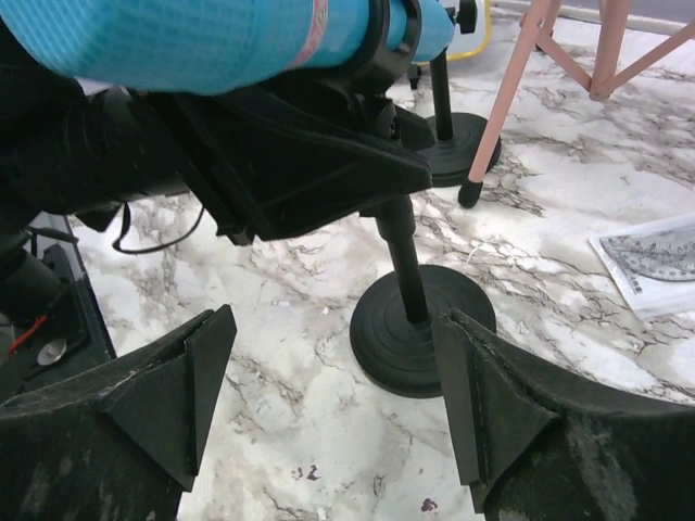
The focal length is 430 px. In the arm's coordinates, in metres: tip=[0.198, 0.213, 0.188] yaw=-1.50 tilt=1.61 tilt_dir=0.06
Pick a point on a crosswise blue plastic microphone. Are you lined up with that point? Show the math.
Crosswise blue plastic microphone: pixel (185, 46)
Where the gripper would land, going straight down: (408, 470)
Error right in the image ≈ -0.007 m
Error up in the image ≈ 0.011 m
Image right, in the arm's axes = (cos(yaw), sin(yaw)) = (cos(-1.50), sin(-1.50)) = (0.071, -0.997)
Image up, in the arm's axes = (-sin(yaw), cos(yaw)) = (0.997, 0.071)
Move = error right · image right + error up · image up = -0.007 · (0.071, -0.997) + 0.011 · (0.997, 0.071) = (0.010, 0.008) m
Target = tip + move = (0.198, 0.213) + (0.010, 0.008) = (0.208, 0.221) m
Length of the move = √(0.010² + 0.008²) = 0.013 m
Lined up (within 0.02 m)? 0.013 < 0.02, so yes
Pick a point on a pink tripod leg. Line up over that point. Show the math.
Pink tripod leg: pixel (471, 189)
Where the gripper would land, going straight down: (408, 470)
Error right in the image ≈ 0.085 m
Error up in the image ≈ 0.229 m
Image right, in the arm's axes = (cos(yaw), sin(yaw)) = (cos(-1.50), sin(-1.50)) = (0.071, -0.997)
Image up, in the arm's axes = (-sin(yaw), cos(yaw)) = (0.997, 0.071)
Move = error right · image right + error up · image up = 0.085 · (0.071, -0.997) + 0.229 · (0.997, 0.071) = (0.234, -0.068) m
Target = tip + move = (0.198, 0.213) + (0.234, -0.068) = (0.432, 0.145) m
Length of the move = √(0.234² + (-0.068)²) = 0.244 m
Already lined up (within 0.02 m)? 0.244 ≥ 0.02, so no
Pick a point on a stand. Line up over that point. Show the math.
Stand: pixel (392, 317)
Where the gripper would land, going straight down: (408, 470)
Error right in the image ≈ 0.001 m
Error up in the image ≈ 0.107 m
Image right, in the arm's axes = (cos(yaw), sin(yaw)) = (cos(-1.50), sin(-1.50)) = (0.071, -0.997)
Image up, in the arm's axes = (-sin(yaw), cos(yaw)) = (0.997, 0.071)
Move = error right · image right + error up · image up = 0.001 · (0.071, -0.997) + 0.107 · (0.997, 0.071) = (0.107, 0.007) m
Target = tip + move = (0.198, 0.213) + (0.107, 0.007) = (0.305, 0.220) m
Length of the move = √(0.107² + 0.007²) = 0.107 m
Already lined up (within 0.02 m)? 0.107 ≥ 0.02, so no
